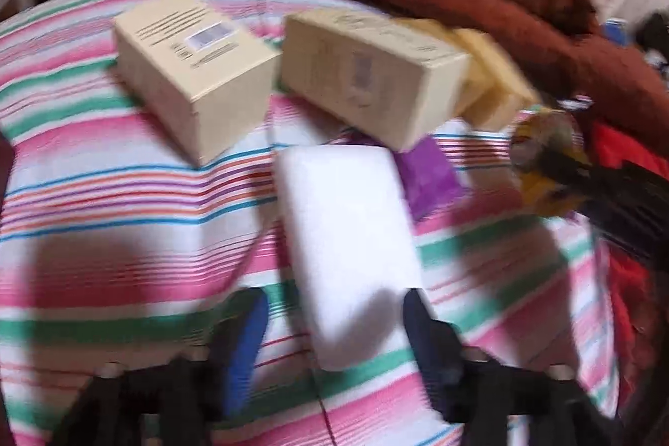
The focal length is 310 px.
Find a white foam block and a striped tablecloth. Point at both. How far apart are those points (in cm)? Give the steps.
White foam block: at (350, 248), depth: about 12.5 cm
Striped tablecloth: at (116, 223), depth: about 12.5 cm
Offset in the image plane: about 11.5 cm
Depth offset = 12.5 - 12.5 = 0.0 cm
Distance = sqrt(offset in the image plane^2 + depth offset^2) = sqrt(11.5^2 + 0.0^2) = 11.5 cm
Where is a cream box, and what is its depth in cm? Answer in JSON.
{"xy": [193, 73], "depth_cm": 11.1}
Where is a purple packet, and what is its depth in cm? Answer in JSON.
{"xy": [429, 175], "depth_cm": 15.8}
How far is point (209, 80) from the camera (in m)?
0.112
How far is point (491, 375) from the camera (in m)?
0.065
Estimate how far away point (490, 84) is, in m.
0.182
